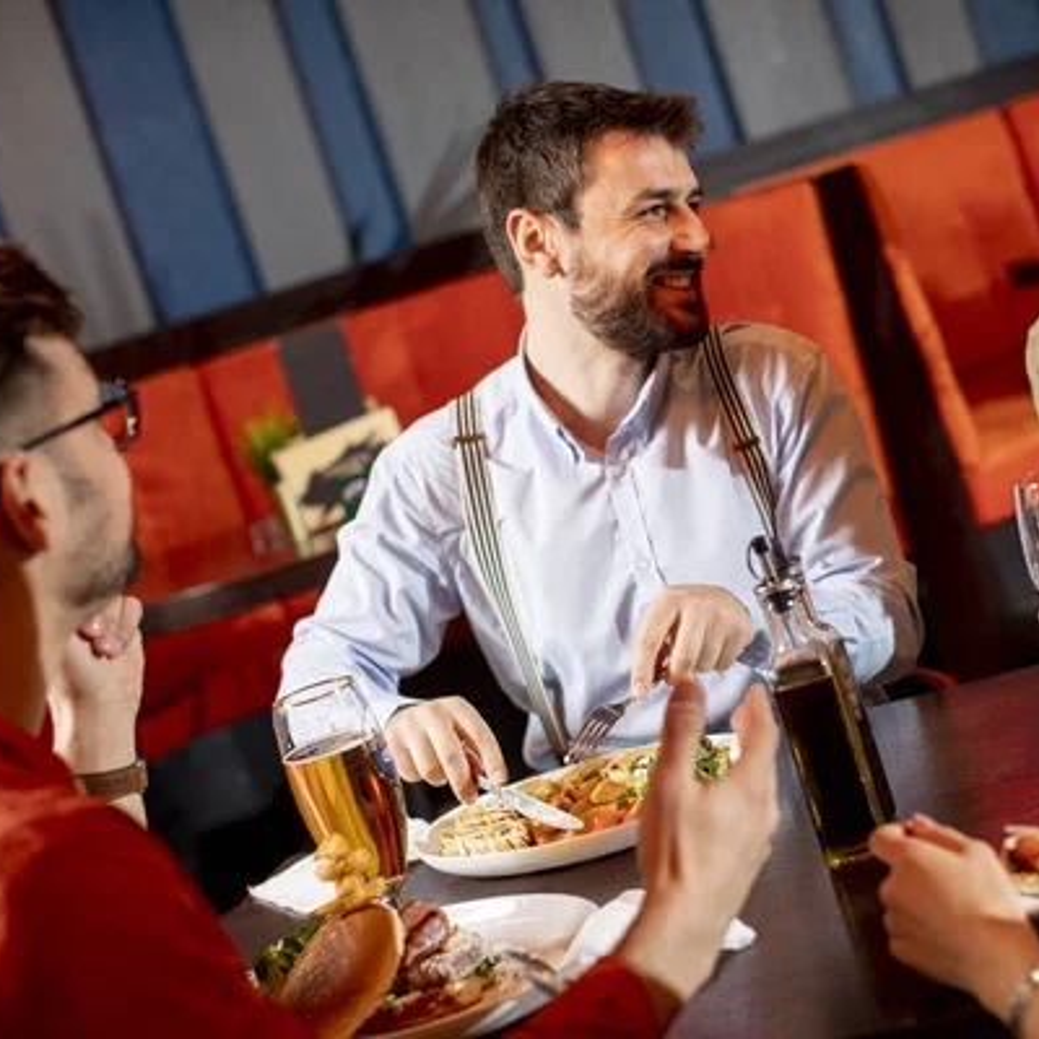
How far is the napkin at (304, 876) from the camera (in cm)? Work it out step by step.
Opposite edges: (265, 906), (429, 823)
True span ≈ 19.7 cm
Apparent span = √((429 − 265)² + (906 − 823)²) = 184 px
Focal length ≈ 1580 px
Distance from the camera = focal length × true span ÷ apparent span = 1580 × 19.7 ÷ 184 = 169.2 cm
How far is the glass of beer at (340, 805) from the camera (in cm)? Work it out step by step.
Opposite edges: (311, 685), (397, 907)
True span ≈ 22.7 cm
Apparent span = √((397 − 311)² + (907 − 685)²) = 238 px
Distance from the camera = focal length × true span ÷ apparent span = 1580 × 22.7 ÷ 238 = 150.7 cm
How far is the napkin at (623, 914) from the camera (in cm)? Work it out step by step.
Opposite edges: (559, 964), (756, 935)
True span ≈ 16.1 cm
Apparent span = √((756 − 559)² + (964 − 935)²) = 199 px
Distance from the camera = focal length × true span ÷ apparent span = 1580 × 16.1 ÷ 199 = 127.8 cm
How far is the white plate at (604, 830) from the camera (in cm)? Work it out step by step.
Opposite edges: (417, 855), (646, 785)
True span ≈ 23.1 cm
Apparent span = √((646 − 417)² + (855 − 785)²) = 239 px
Distance from the camera = focal length × true span ÷ apparent span = 1580 × 23.1 ÷ 239 = 152.7 cm
